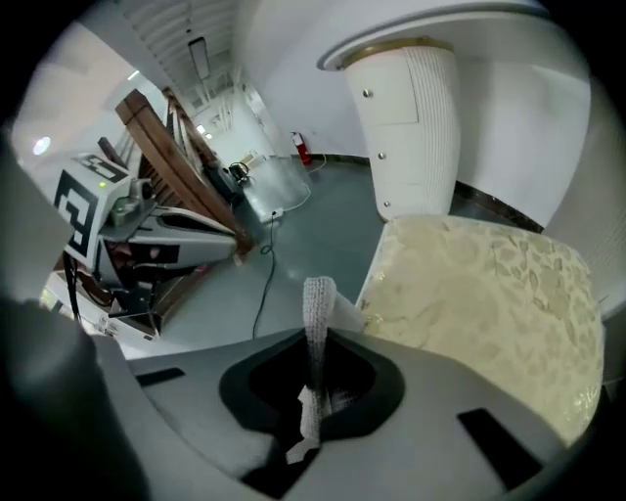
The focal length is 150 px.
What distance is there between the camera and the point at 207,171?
157.4 centimetres

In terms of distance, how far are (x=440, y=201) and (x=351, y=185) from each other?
75.1cm

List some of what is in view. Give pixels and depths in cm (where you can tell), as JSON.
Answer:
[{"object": "cloth", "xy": [316, 298], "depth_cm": 8.9}, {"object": "cushioned seat", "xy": [489, 304]}]

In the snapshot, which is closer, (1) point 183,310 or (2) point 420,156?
(2) point 420,156

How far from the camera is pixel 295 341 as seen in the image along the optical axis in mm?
84

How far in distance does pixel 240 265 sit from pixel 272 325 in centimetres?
58.4

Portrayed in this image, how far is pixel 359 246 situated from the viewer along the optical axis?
2.423 ft

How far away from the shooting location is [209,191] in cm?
73.2

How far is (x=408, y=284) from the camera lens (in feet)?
0.404

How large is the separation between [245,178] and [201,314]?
318.6 centimetres

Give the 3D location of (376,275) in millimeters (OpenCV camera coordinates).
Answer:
(67, 25, 153)

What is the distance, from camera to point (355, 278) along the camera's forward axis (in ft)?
2.103

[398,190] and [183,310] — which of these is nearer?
[398,190]

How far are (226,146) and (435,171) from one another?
5.157m

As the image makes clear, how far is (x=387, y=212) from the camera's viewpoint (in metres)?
0.674

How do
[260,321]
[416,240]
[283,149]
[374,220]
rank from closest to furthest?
[416,240] → [260,321] → [374,220] → [283,149]

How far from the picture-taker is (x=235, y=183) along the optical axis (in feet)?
6.824

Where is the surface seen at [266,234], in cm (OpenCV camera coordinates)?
(-39.1, -14.7, 115.3)
